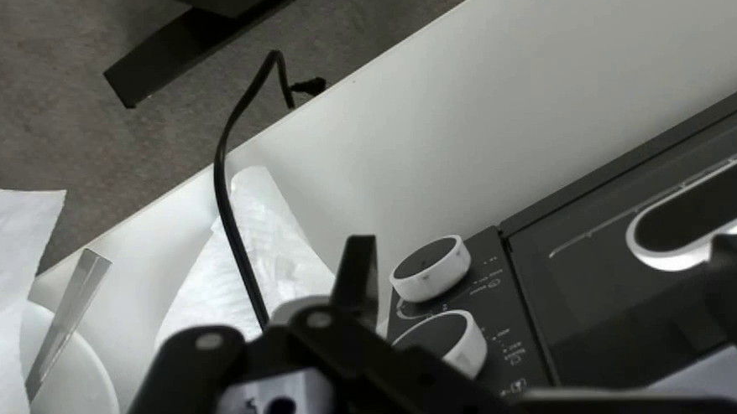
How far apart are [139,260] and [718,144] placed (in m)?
0.35

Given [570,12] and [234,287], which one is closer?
[570,12]

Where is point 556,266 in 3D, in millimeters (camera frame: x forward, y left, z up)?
(276, -86, -28)

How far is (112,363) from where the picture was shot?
433 mm

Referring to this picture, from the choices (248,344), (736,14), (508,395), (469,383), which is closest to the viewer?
(469,383)

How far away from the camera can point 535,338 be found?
23.3 cm

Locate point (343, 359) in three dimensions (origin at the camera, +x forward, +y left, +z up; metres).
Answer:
(0.103, 0.004, -0.025)

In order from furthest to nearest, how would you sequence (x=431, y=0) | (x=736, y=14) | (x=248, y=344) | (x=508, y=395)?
(x=431, y=0) > (x=736, y=14) > (x=508, y=395) > (x=248, y=344)

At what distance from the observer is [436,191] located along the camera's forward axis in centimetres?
39.4

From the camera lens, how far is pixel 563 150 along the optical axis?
0.38 meters

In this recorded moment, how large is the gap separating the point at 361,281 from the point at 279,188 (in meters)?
0.28

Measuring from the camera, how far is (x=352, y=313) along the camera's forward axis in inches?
4.82

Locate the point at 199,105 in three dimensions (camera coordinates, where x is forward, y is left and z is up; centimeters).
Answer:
(121.9, 32.3, 19.7)

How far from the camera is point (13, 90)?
1260 millimetres

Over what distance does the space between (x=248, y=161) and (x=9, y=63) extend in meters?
1.07

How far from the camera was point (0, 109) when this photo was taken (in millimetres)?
1273

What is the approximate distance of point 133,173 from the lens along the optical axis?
1.27m

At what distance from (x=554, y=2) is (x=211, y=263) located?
0.875ft

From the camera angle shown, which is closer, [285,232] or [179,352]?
[179,352]

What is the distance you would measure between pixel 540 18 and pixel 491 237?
136mm

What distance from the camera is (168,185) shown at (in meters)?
1.26

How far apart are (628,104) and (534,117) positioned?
58 mm

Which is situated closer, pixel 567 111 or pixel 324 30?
pixel 567 111
